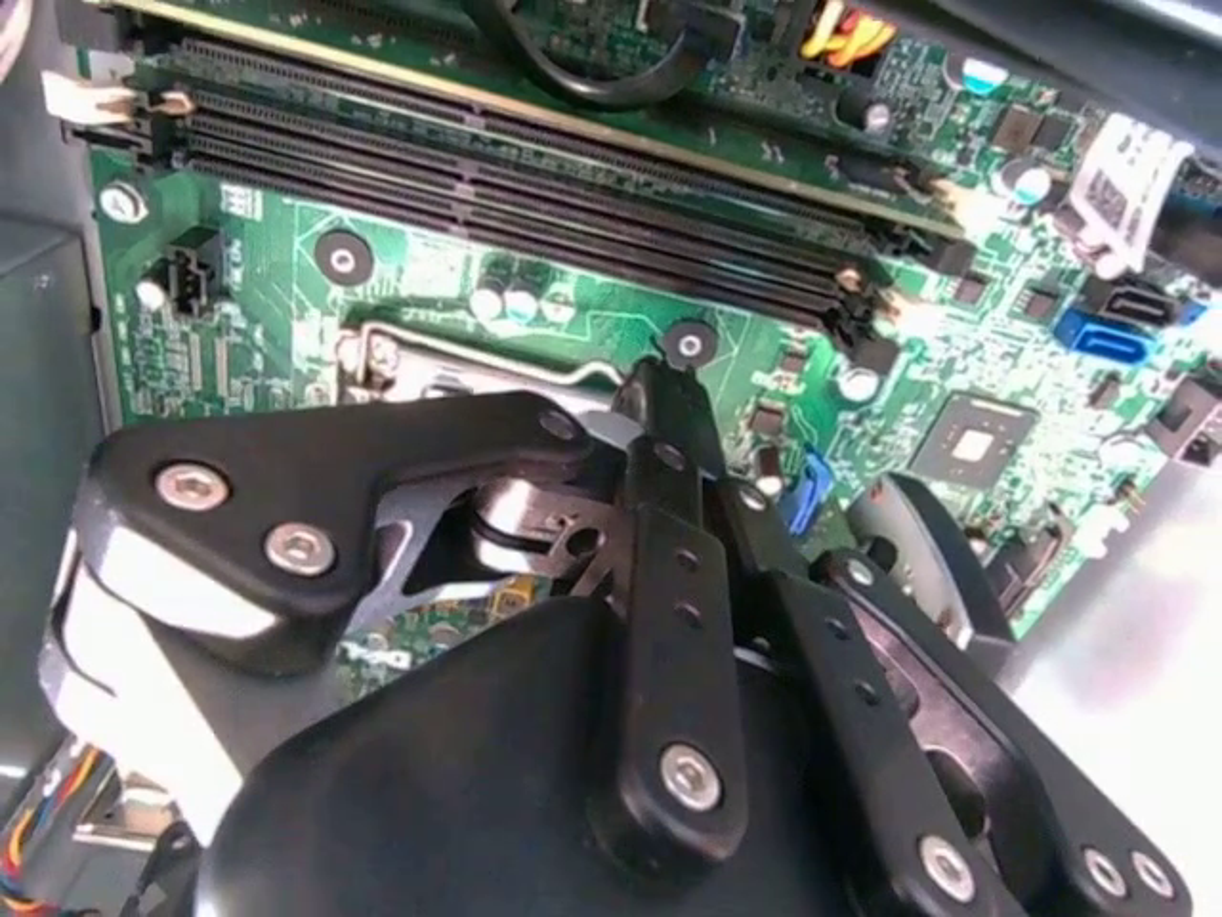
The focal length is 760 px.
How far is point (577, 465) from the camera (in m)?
0.109
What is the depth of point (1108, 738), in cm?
22.4
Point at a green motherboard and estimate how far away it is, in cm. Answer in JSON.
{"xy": [974, 335], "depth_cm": 16.4}
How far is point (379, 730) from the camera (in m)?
0.064
